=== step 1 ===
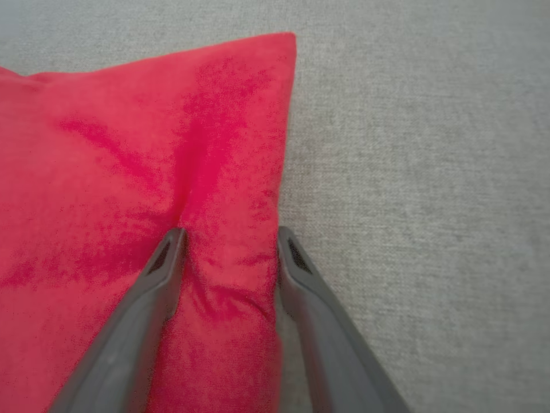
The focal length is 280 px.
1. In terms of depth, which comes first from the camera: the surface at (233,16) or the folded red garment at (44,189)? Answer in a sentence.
That's the folded red garment at (44,189).
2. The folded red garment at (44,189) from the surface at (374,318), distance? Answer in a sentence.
The distance is about 127 mm.
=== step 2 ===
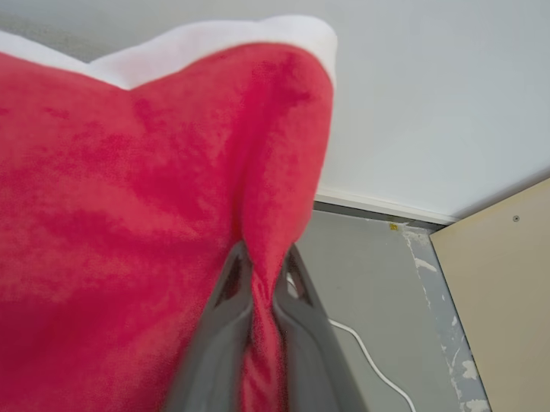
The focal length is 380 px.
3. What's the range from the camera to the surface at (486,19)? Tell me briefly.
Roughly 401 mm from the viewpoint.
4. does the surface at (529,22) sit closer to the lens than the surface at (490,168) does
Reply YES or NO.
YES
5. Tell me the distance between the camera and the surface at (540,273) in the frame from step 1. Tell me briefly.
Close to 94 mm.
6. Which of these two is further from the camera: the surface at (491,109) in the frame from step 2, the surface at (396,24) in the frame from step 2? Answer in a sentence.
The surface at (491,109) in the frame from step 2 is farther.
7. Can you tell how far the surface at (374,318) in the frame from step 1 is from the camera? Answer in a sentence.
The surface at (374,318) in the frame from step 1 sits about 89 mm away.
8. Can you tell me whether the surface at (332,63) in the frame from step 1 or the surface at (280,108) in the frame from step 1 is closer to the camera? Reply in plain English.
The surface at (280,108) in the frame from step 1, it seems.
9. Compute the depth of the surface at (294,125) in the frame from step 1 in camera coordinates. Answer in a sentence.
It's about 125 mm away.
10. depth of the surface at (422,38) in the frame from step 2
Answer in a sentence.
I'd say 410 mm.
